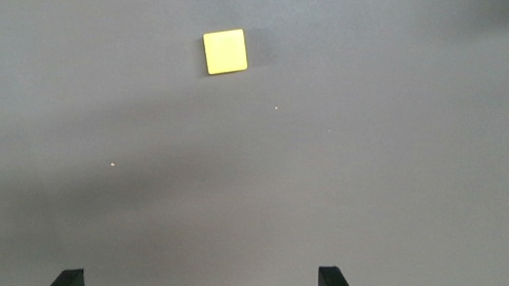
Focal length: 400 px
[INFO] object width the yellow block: 4.9 centimetres
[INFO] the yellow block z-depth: 49.5 centimetres
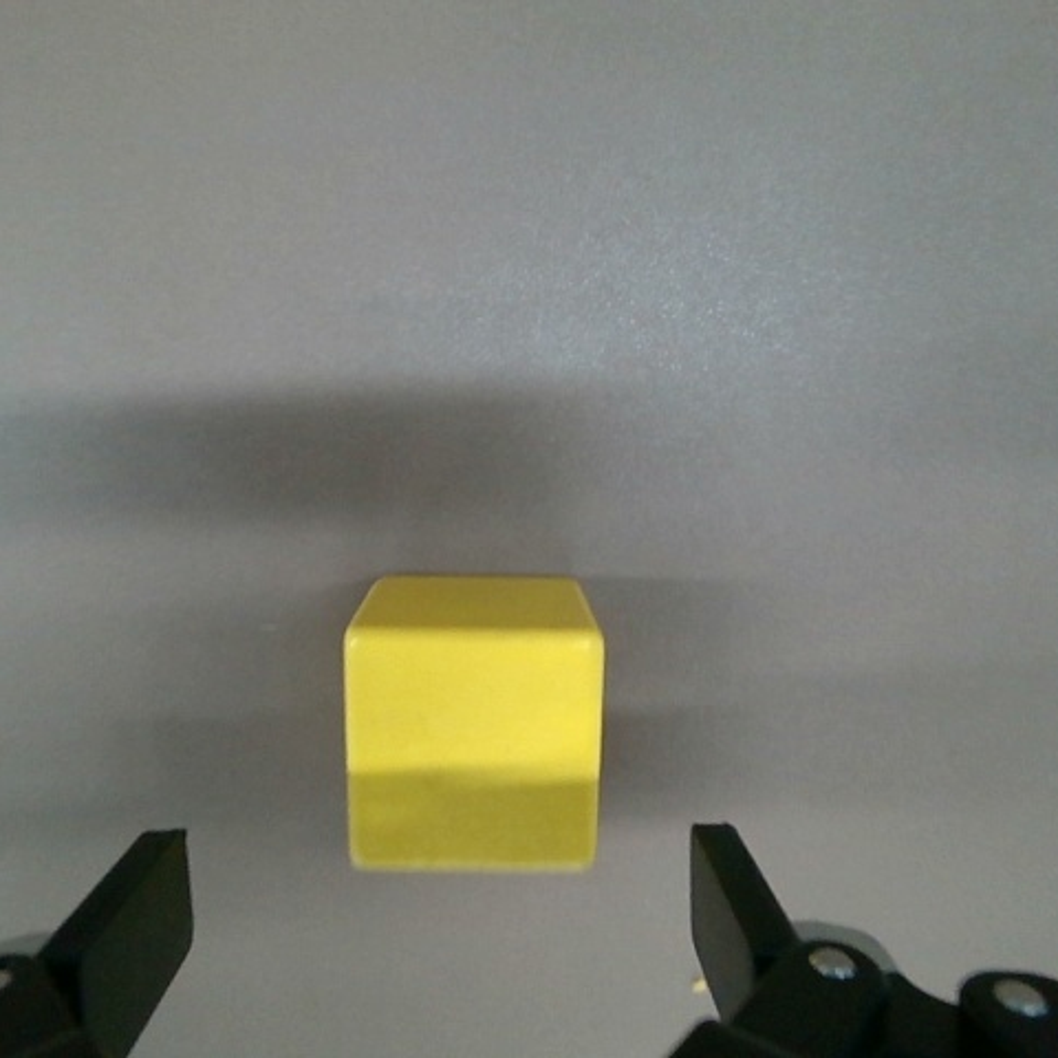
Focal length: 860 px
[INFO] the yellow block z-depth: 16.3 centimetres
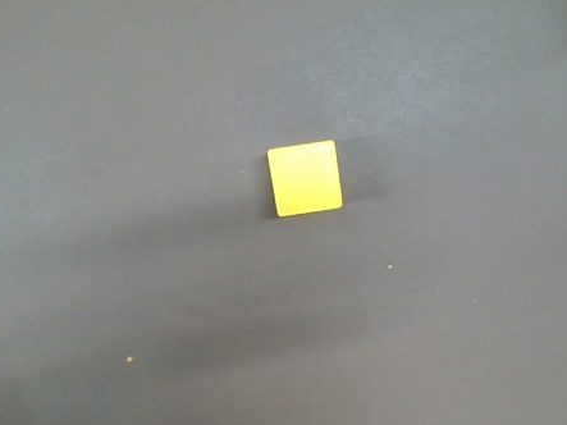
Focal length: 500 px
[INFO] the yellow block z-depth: 36.6 centimetres
